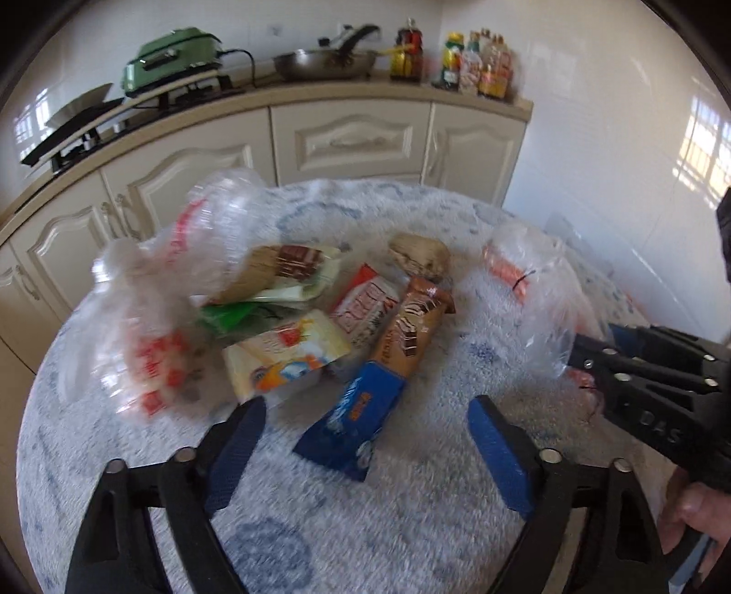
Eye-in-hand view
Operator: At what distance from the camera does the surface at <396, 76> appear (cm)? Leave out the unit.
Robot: 76.6
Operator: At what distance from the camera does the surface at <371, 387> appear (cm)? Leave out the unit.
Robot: 12.1
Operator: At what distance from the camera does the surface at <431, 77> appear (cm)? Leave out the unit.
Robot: 74.0
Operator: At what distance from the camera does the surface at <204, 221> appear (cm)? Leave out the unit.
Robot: 12.7
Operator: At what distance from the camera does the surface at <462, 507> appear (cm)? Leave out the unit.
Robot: 9.9
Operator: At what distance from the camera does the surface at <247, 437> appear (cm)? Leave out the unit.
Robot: 8.9
